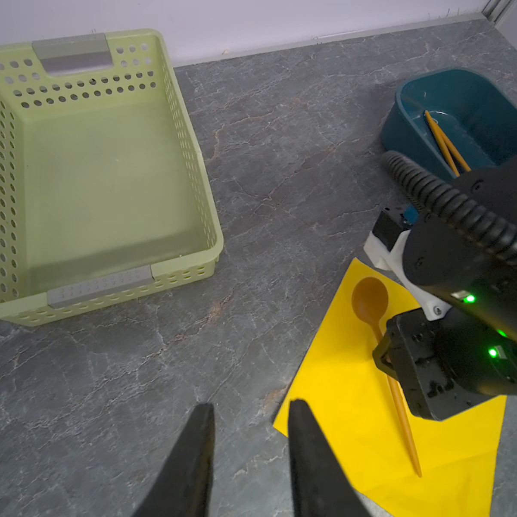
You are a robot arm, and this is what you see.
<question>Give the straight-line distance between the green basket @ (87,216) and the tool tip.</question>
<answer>32.3 cm</answer>
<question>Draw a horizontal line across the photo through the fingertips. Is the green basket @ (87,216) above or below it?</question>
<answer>above</answer>
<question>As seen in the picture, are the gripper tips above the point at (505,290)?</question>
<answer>no</answer>
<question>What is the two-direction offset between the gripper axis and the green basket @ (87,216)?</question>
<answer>left: 18.3 cm; down: 2.8 cm</answer>
